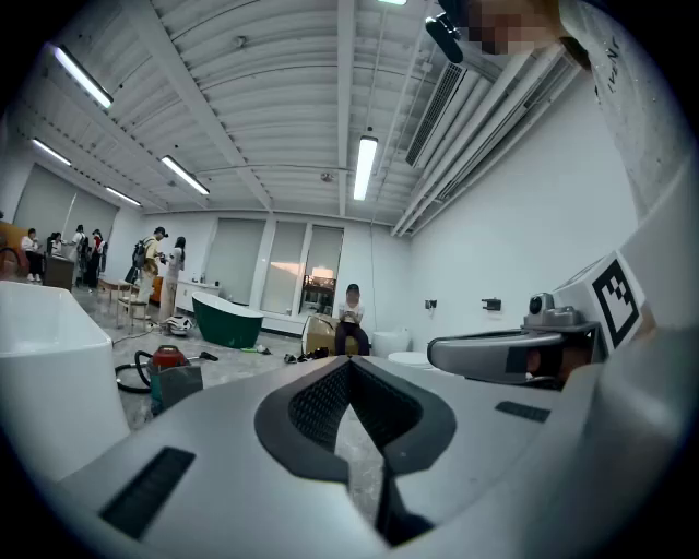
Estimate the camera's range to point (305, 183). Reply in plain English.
That's 2.81 meters.
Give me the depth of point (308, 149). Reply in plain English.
The camera is 1.97 meters from point (308, 149).
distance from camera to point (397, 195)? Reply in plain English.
2.77 meters or so.
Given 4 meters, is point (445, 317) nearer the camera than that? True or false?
true
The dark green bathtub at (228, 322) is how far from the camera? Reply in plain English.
2.00 meters, roughly.
